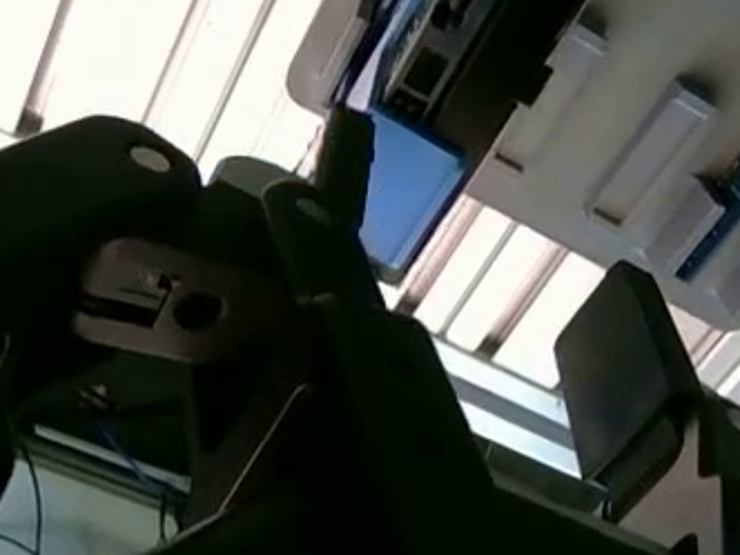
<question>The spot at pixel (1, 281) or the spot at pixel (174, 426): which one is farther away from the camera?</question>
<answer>the spot at pixel (174, 426)</answer>
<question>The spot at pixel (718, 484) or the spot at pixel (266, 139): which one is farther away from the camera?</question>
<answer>the spot at pixel (266, 139)</answer>
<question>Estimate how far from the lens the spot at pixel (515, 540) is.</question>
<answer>79 mm</answer>
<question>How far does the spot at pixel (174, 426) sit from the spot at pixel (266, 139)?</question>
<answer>1123 mm</answer>
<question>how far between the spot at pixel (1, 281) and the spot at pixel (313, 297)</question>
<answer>30 mm</answer>
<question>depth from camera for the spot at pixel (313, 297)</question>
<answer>93 mm</answer>
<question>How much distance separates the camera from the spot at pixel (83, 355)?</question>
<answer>98 mm</answer>
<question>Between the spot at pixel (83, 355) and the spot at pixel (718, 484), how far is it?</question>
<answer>71 mm</answer>
